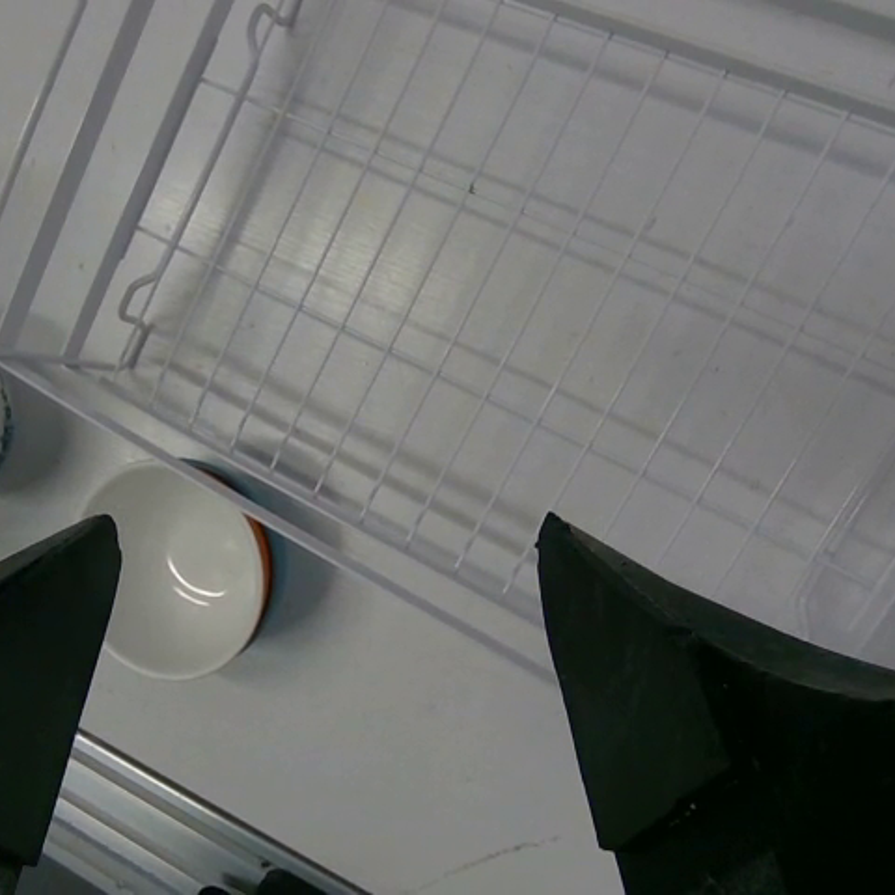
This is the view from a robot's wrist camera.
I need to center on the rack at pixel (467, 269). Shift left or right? Right
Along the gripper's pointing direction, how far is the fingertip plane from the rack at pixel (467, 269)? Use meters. 0.243 meters
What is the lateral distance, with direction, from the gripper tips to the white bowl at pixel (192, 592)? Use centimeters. Left: 8.8 centimeters
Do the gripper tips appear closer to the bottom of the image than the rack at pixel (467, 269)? Yes
